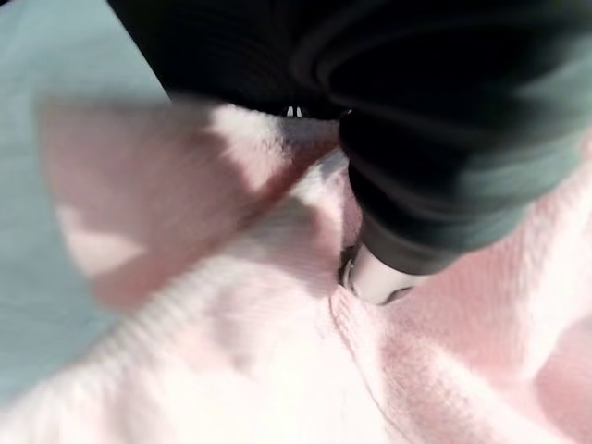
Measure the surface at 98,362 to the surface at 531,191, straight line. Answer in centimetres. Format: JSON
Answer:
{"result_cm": 16.9}
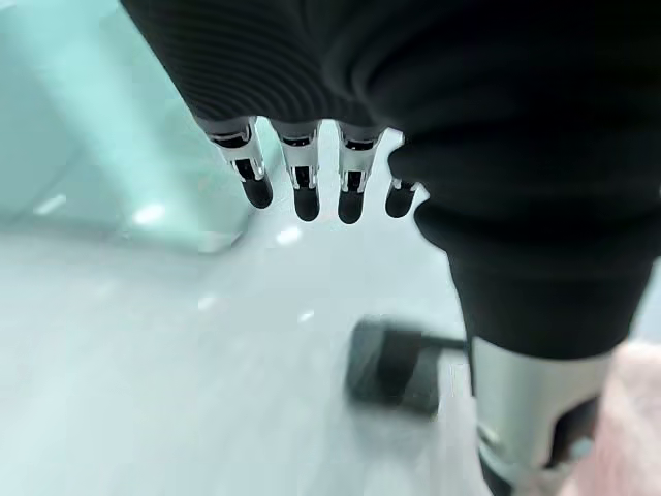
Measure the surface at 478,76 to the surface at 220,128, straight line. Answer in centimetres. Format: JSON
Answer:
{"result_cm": 9.3}
